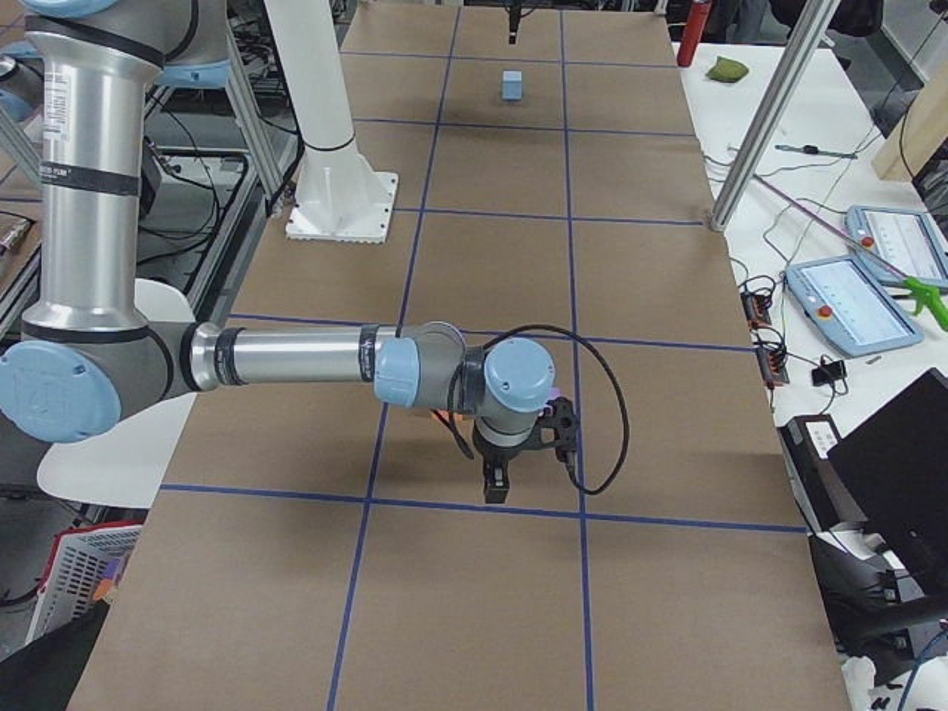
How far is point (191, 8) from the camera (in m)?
0.61
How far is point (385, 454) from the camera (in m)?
1.07
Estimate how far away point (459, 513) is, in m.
1.01
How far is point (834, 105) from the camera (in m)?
1.97
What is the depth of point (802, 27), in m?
1.03
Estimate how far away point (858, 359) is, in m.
1.32
